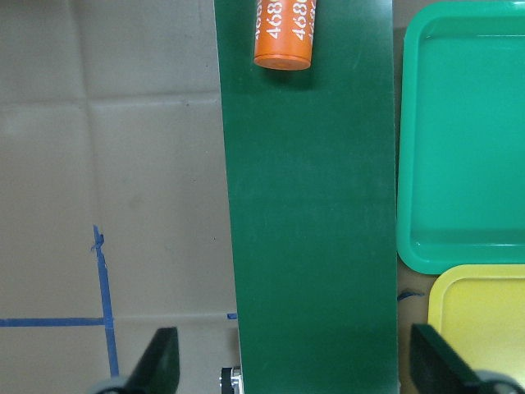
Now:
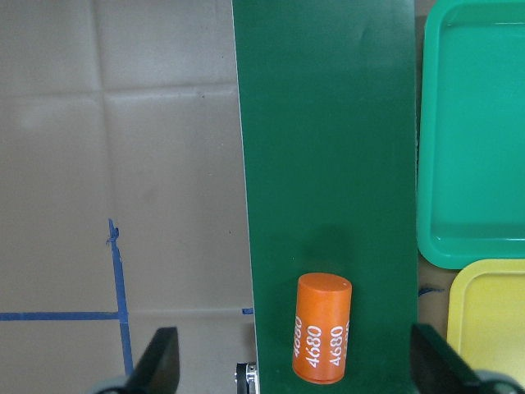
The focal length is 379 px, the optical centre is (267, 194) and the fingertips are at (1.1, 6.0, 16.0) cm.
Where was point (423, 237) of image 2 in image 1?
[403, 243]
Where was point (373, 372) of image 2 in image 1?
[356, 373]
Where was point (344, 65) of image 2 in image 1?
[324, 74]
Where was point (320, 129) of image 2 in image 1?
[301, 135]
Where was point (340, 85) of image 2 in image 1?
[321, 93]
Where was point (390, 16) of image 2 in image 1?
[369, 29]
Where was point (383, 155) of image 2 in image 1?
[363, 163]
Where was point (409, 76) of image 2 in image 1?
[388, 88]
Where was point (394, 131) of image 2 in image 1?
[373, 139]
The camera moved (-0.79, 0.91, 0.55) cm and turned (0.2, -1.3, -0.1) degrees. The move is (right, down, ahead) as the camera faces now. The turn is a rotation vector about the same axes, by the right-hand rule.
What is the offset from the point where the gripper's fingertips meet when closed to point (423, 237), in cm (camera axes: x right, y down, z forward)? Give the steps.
In image 1: (403, 243)
Lens distortion: small
With the camera's turn undone = (403, 243) rotated by (-0.2, 1.3, 0.1) degrees = (413, 245)
Shift in x = 413 - 423 = -10 px
Pixels from centre = 413 - 267 = 146 px
Depth = (focal length × move right - pixels from centre × move ahead) / shift = (379 × (-0.79) - 146 × 0.55) / (-10) = (-299.41 - 80.3) / (-10) = -379.71 / (-10) = 38.0 cm
Right of the camera = (x - centre x) × depth / focal length = (423 - 267) × 38.0 / 379 = 15.6 cm
Down from the camera = (y - centre y) × depth / focal length = (237 - 194) × 38.0 / 379 = 4.3 cm
Offset = (right, down, depth) - fingertips = (15.6, 4.3, 38.0) - (1.1, 6.0, 16.0) = (14.5, -1.7, 22.0) cm
Would the fingertips close on that exact spot? no
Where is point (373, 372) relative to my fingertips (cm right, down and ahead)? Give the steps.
In image 1: (356, 373)
Lens distortion: small
With the camera's turn undone = (356, 373) rotated by (-0.2, 1.3, 0.1) degrees = (365, 376)
Shift in x = 365 - 373 = -8 px, too small to triangulate
Estimated depth ≈ 35.1 cm
Right of the camera = (x - centre x) × depth / focal length = (373 - 267) × 35.1 / 379 = 9.8 cm
Down from the camera = (y - centre y) × depth / focal length = (372 - 194) × 35.1 / 379 = 16.5 cm
Offset = (right, down, depth) - fingertips = (9.8, 16.5, 35.1) - (1.1, 6.0, 16.0) = (8.7, 10.5, 19.1) cm
Would the fingertips close on that exact spot? no
